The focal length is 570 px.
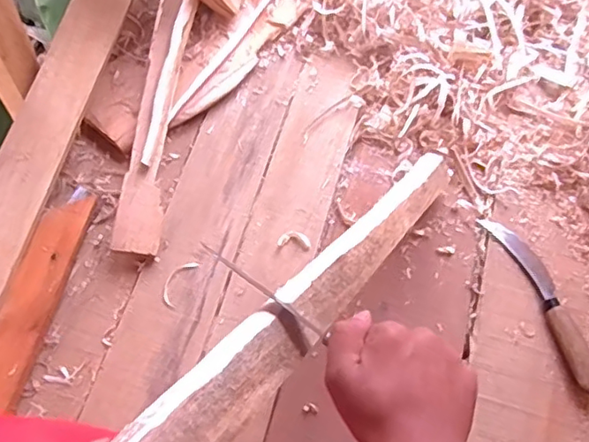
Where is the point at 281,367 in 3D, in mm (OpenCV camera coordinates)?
(-10, 104, 403)

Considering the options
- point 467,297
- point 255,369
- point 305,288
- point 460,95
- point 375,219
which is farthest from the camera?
point 460,95

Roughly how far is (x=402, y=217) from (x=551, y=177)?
23.0 cm

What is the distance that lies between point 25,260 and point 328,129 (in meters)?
0.369

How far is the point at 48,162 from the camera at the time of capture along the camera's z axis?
1.900 ft

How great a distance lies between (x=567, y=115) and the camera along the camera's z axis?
71.8 cm

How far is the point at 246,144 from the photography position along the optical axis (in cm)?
67.8

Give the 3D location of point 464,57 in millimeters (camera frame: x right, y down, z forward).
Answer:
(211, -202, 723)

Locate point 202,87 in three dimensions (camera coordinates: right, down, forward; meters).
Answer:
(-0.111, -0.160, 0.685)

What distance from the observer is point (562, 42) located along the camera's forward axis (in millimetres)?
765

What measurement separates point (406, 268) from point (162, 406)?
1.199 feet

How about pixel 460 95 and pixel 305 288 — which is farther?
pixel 460 95

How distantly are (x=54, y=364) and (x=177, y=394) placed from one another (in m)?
0.270

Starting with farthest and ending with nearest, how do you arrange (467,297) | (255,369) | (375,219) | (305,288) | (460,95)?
(460,95) → (467,297) → (375,219) → (305,288) → (255,369)

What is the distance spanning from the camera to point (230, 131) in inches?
26.82

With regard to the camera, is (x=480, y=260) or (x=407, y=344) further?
(x=480, y=260)

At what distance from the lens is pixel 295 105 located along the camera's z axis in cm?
71.0

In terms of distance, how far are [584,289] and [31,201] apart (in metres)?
0.594

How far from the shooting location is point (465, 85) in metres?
0.713

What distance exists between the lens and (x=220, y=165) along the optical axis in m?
0.666

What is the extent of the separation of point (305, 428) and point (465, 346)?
0.630ft

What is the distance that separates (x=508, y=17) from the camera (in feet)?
2.493

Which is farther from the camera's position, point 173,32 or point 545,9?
point 545,9
